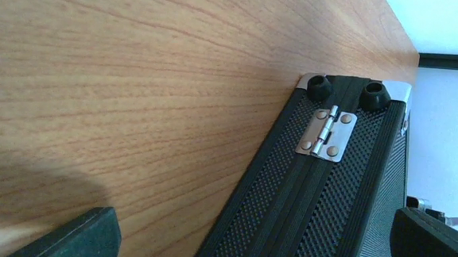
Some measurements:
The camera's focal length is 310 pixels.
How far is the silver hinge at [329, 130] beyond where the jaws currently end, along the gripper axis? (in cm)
It's 6.5 cm.

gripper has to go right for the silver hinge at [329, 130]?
yes

